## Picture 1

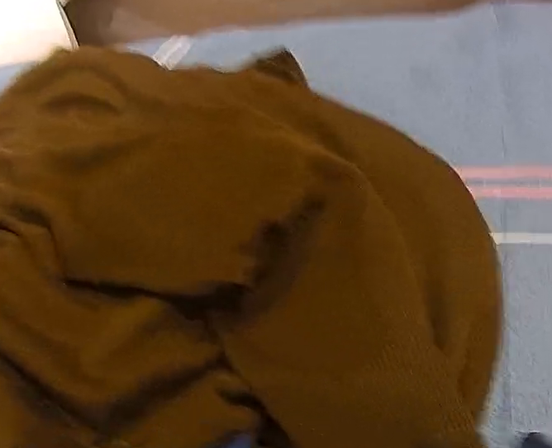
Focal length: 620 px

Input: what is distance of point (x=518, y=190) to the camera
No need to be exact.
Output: 29 centimetres
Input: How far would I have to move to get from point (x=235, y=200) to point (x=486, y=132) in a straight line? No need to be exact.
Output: 14 centimetres
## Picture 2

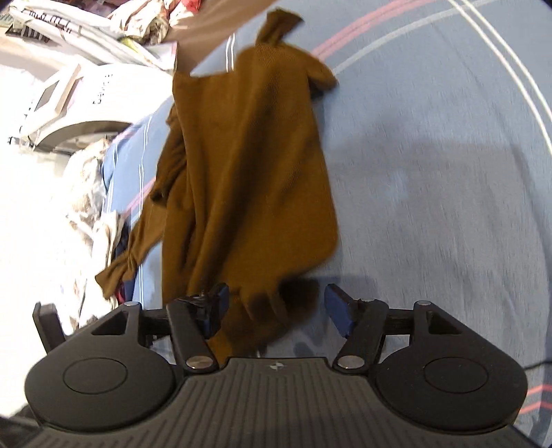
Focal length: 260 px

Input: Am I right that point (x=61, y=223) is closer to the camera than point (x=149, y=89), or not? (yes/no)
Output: Yes
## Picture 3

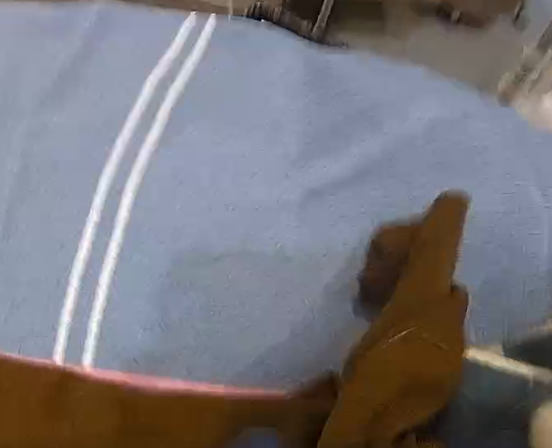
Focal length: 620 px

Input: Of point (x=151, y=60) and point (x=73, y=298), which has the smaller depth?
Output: Point (x=73, y=298)
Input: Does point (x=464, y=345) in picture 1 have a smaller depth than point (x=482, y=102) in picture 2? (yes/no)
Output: No
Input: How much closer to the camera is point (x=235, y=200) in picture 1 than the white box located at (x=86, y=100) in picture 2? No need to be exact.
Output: 34 centimetres
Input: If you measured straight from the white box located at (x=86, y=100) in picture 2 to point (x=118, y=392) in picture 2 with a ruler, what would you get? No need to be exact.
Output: 100 centimetres
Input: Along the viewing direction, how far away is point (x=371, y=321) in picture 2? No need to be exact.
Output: 8 centimetres
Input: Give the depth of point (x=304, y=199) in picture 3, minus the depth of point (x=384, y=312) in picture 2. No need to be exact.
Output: 13 centimetres
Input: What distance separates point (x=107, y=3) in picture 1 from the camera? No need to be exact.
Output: 121 centimetres
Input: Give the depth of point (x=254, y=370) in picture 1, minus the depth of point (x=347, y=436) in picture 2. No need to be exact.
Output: 20 centimetres
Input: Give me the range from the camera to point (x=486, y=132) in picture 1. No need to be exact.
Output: 32 centimetres
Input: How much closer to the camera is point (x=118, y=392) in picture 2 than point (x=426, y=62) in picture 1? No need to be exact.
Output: 34 centimetres
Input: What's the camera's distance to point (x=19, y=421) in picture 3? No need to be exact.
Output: 17 centimetres
